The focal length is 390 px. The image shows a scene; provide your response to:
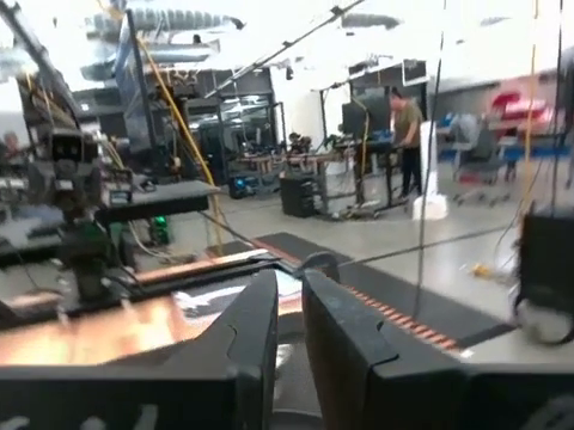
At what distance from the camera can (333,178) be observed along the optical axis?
4.934 meters

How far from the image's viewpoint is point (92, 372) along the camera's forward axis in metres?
0.034

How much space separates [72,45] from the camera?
442.7 cm

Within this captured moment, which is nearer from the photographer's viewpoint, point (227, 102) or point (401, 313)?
point (401, 313)

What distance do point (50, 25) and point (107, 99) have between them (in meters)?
0.954

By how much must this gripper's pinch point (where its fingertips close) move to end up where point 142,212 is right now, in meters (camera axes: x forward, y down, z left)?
(1.014, -0.028, 0.432)

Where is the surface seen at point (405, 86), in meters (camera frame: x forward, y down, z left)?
(5.402, -1.747, -1.604)

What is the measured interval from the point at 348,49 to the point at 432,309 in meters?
4.108

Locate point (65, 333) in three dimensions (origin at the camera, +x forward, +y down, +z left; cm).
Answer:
(59.8, 19.4, 36.1)

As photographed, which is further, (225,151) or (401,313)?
(225,151)

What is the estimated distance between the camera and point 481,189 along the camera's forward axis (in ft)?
17.440

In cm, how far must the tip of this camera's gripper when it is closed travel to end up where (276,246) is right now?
385.2

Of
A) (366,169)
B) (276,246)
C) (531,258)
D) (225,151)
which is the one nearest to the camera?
(531,258)

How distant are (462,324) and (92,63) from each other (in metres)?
4.763

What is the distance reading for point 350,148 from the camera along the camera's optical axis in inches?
176.67

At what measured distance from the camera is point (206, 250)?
396.7 cm

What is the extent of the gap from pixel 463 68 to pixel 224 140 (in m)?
3.355

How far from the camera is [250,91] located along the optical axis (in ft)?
17.629

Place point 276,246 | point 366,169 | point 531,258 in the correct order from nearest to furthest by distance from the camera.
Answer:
point 531,258, point 276,246, point 366,169

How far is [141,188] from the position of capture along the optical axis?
1355mm

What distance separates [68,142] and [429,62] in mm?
5755

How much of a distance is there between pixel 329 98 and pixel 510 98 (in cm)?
225.5

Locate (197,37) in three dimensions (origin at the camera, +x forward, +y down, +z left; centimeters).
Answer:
(501.2, -233.5, 117.8)

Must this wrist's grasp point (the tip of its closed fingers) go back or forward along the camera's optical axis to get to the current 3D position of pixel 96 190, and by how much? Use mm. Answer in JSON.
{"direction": "forward", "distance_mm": 431}

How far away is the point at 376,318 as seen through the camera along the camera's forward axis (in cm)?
7.7

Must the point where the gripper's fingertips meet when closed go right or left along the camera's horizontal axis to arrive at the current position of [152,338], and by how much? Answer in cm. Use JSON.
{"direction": "left", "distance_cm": 20.4}

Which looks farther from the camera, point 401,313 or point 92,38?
point 92,38
